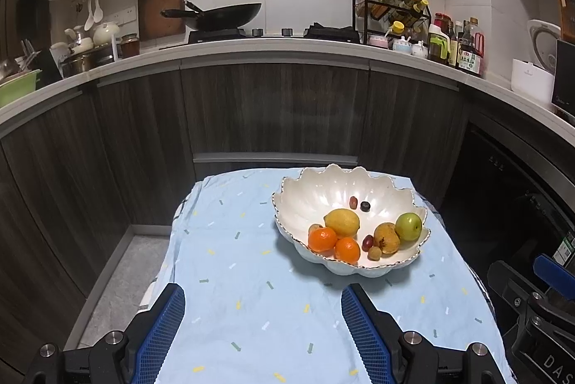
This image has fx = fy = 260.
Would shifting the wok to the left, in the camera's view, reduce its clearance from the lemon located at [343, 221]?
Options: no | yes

no

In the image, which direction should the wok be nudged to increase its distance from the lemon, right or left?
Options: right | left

left

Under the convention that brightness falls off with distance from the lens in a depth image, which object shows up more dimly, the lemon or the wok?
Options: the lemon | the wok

the wok

